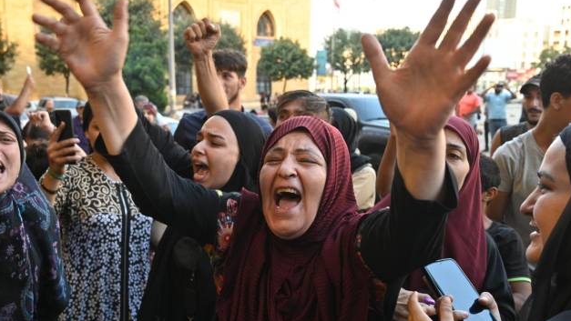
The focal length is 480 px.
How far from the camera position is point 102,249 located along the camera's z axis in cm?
230

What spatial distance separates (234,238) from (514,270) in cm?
118

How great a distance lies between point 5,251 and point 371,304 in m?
1.58

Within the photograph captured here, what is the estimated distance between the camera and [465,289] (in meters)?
1.37

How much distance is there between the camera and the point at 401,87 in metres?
1.13

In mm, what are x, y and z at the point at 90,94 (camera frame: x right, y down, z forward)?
(-582, -198, 1407)

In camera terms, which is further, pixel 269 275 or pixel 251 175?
pixel 251 175

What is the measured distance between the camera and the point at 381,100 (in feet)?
3.76

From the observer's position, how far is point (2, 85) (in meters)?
27.3

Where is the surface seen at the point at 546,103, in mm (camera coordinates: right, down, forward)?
(1666, -367, 3075)

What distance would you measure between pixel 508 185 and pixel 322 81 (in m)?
40.2

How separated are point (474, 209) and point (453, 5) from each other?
0.97 meters

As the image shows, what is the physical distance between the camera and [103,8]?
2406cm

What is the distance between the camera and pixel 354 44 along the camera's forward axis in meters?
38.2

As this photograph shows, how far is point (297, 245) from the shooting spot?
4.91 ft

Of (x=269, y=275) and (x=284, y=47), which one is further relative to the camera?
(x=284, y=47)

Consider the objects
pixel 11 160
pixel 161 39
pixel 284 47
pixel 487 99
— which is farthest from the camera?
pixel 284 47

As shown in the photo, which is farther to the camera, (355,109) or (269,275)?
(355,109)

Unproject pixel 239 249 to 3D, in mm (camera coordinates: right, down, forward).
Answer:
(-154, 295, 1583)

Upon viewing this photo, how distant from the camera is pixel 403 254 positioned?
3.80 feet

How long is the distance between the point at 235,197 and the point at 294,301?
558 millimetres

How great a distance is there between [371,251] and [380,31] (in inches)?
1853

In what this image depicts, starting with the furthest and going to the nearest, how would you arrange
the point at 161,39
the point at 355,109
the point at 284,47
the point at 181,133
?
the point at 284,47 > the point at 161,39 > the point at 355,109 > the point at 181,133
